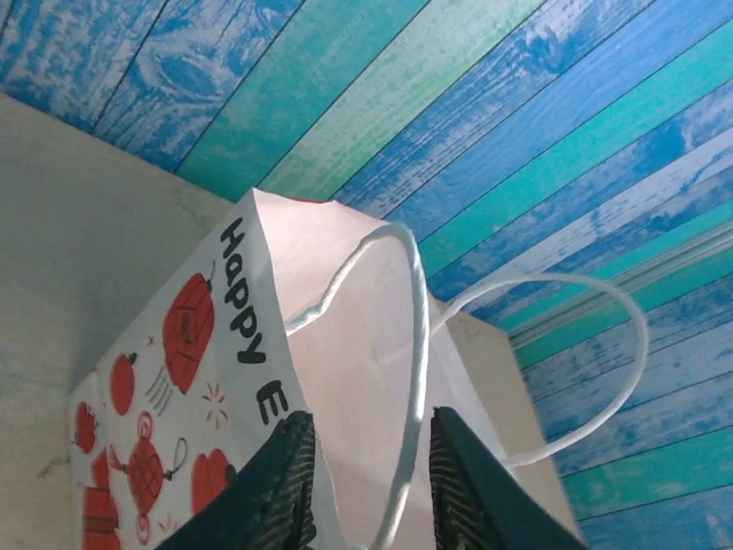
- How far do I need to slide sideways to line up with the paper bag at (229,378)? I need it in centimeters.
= left by 6.1
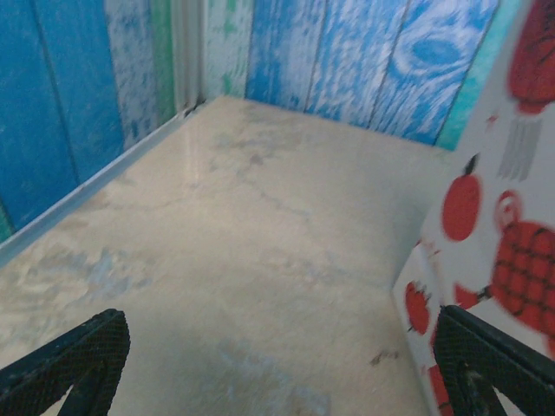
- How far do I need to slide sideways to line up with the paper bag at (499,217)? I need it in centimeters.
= right by 8.7
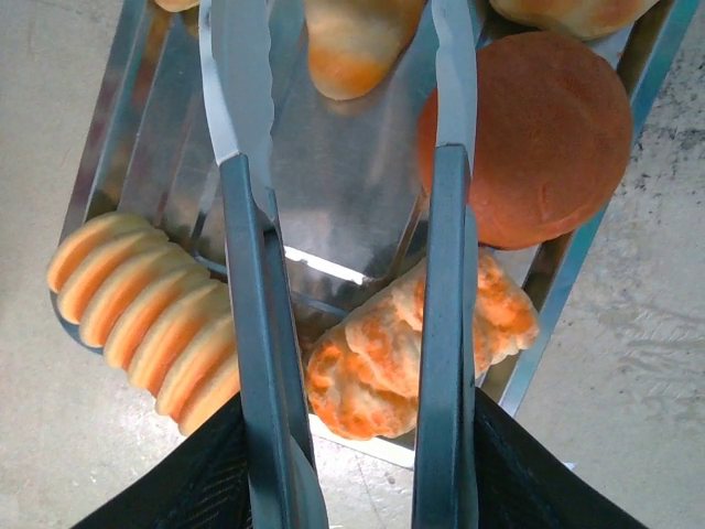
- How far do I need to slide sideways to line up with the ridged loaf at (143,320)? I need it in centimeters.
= left by 9.4
